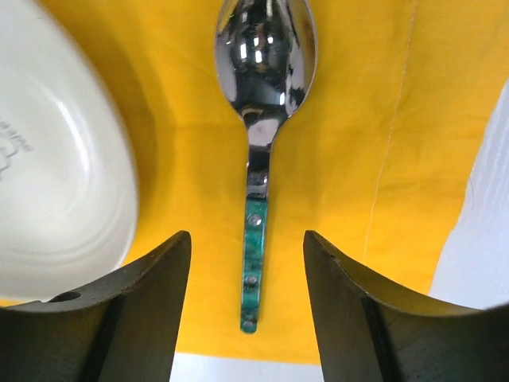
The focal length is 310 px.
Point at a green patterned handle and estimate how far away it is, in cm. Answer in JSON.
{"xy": [255, 206], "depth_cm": 16.5}
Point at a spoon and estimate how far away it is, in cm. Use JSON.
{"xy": [266, 40], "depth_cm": 10.9}
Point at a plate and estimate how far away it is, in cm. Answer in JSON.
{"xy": [69, 191], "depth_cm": 18.1}
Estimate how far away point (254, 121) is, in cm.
13.3
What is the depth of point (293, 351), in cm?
23.4
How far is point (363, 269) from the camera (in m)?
0.098
